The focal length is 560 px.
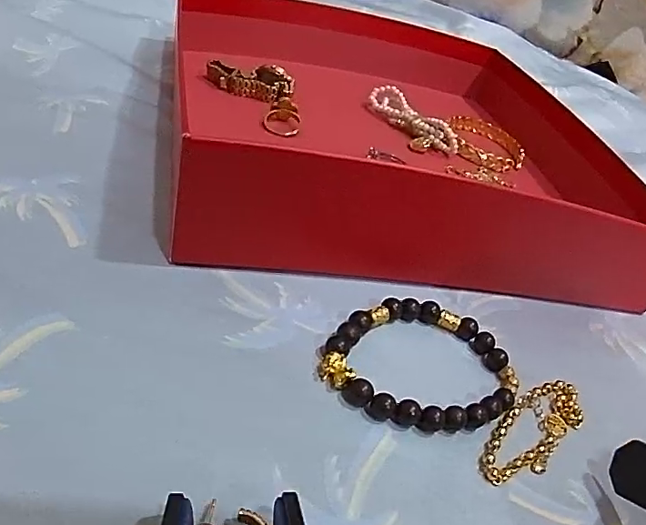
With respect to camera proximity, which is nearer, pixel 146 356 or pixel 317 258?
pixel 146 356

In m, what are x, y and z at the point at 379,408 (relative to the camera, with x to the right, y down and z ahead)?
(0.017, 0.042, 0.159)

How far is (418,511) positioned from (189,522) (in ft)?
0.214

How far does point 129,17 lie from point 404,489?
384 mm

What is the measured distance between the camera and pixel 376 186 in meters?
0.182

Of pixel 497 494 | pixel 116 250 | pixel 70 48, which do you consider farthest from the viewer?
pixel 70 48

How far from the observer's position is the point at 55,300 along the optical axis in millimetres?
161

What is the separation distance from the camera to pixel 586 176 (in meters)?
0.315

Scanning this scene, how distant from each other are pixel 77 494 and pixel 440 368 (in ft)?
0.400

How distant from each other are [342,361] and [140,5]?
373mm

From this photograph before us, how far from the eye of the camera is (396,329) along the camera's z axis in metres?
0.194

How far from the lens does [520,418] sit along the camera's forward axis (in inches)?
6.99

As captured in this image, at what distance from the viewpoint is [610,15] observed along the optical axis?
549mm

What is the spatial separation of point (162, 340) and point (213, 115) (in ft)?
0.538

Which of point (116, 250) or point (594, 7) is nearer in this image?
point (116, 250)

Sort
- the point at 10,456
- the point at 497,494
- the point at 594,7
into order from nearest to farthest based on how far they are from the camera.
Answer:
the point at 10,456 → the point at 497,494 → the point at 594,7

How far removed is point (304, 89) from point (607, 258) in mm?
210

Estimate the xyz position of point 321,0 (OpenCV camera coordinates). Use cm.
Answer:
(0.7, -25.2, 49.7)

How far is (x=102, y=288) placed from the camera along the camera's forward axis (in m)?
0.171

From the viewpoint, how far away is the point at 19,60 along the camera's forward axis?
0.991ft

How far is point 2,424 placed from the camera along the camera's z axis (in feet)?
0.401

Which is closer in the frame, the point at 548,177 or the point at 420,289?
the point at 420,289

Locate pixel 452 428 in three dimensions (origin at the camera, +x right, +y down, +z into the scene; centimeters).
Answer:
(4.1, 4.9, 16.3)
